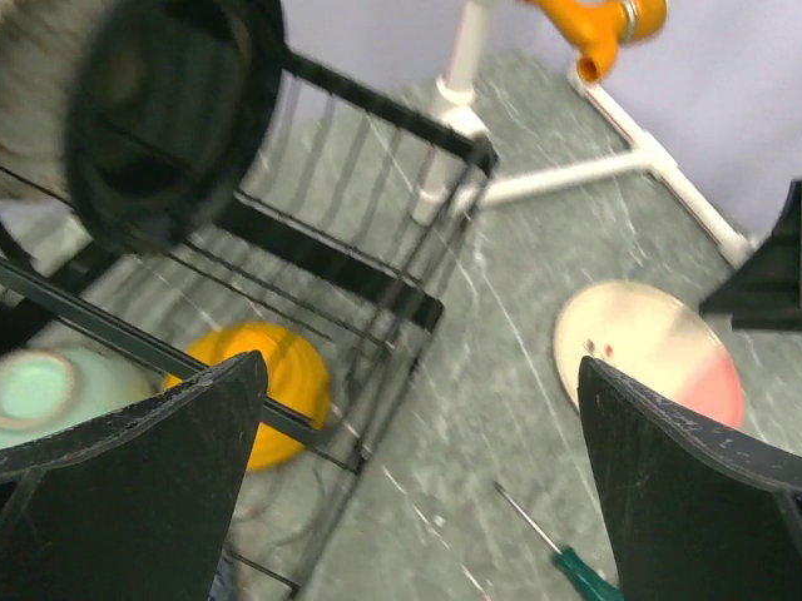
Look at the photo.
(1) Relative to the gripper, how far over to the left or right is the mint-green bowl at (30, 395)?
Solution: left by 10.2in
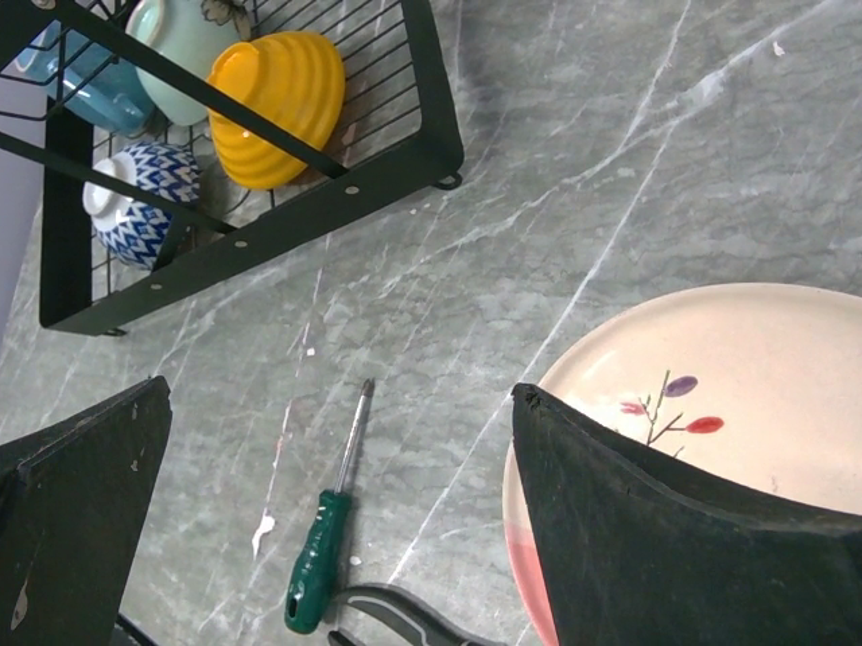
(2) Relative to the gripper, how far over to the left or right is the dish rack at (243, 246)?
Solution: left by 3.0in
